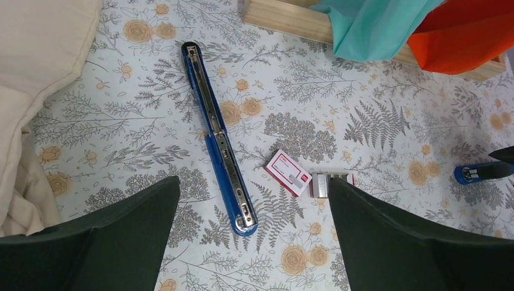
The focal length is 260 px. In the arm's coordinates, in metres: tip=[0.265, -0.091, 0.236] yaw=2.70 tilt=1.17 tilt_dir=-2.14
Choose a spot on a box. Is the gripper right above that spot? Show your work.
Box: at (288, 173)
Going straight down, the gripper lands at: (210, 204)
Offset right in the picture: about 0.114 m
Offset up in the picture: about 0.048 m
Picture right, in the arm's axes = (cos(yaw), sin(yaw)) = (cos(2.70), sin(2.70)) = (-0.904, 0.427)
Picture up, in the arm's axes = (-sin(yaw), cos(yaw)) = (-0.427, -0.904)
Move = offset right * picture right + offset up * picture up = 0.114 * (-0.904, 0.427) + 0.048 * (-0.427, -0.904) = (-0.124, 0.005) m
New position = tip + move = (0.265, -0.091) + (-0.124, 0.005) = (0.141, -0.086) m
Distance to move = sqrt((-0.124)^2 + 0.005^2) = 0.124 m
Lined up (within 0.02 m)? 0.124 >= 0.02, so no
